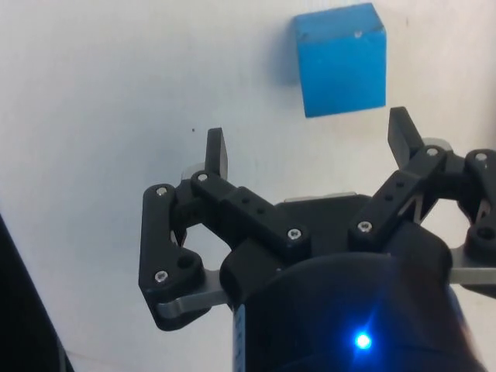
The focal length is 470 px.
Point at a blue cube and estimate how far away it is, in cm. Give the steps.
Position in the image: (341, 69)
Opposite edges: (299, 66), (385, 54)
Apparent size = sqrt((385 - 299)^2 + (66 - 54)^2) = 87 px
True size: about 5.0 cm
Distance = focal length * true size / apparent size = 470 * 5.0 / 87 = 27.0 cm
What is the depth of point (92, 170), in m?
0.395
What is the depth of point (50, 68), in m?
0.338
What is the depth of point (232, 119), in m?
0.361
